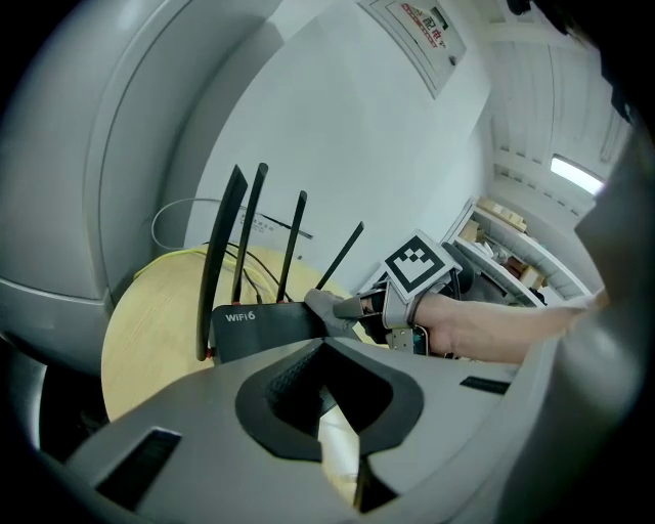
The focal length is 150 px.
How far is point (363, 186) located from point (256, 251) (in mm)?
444

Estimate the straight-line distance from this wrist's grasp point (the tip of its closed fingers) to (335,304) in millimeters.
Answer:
159

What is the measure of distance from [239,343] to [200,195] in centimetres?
41.9

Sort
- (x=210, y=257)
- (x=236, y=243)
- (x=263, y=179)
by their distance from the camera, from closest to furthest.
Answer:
(x=210, y=257), (x=263, y=179), (x=236, y=243)

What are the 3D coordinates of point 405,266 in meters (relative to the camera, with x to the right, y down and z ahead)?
(0.093, 0.010, 0.168)

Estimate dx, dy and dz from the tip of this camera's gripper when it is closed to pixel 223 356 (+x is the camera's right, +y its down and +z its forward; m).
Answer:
(-0.119, 0.054, 0.022)

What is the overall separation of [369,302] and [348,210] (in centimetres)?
45.0

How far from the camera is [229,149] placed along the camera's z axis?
1.038 feet

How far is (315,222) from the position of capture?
1.817ft

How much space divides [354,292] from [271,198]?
728mm

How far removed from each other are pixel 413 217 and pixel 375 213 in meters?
0.31

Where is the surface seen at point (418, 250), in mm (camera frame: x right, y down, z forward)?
(108, -9, 166)

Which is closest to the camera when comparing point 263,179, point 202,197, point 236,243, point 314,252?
point 263,179

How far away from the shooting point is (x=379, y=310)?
197 millimetres

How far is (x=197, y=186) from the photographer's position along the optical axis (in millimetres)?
329

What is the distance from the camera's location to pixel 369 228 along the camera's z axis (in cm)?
68.7

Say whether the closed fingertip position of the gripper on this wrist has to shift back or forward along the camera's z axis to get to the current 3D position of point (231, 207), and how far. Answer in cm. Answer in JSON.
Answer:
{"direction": "back", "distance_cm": 2.1}

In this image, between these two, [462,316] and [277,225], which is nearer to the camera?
[462,316]

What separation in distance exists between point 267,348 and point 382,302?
16.1cm

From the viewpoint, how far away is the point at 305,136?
37.3cm

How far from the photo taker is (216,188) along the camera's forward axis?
14.02 inches

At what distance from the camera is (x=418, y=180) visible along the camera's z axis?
0.64 metres

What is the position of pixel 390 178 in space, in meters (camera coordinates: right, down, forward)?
(0.267, -0.329, 0.570)

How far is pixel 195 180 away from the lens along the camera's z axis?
32.0cm

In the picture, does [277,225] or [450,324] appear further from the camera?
[277,225]

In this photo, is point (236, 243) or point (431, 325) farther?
point (236, 243)

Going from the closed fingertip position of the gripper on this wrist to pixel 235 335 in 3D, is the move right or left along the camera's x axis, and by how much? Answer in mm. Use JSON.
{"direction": "left", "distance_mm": 118}
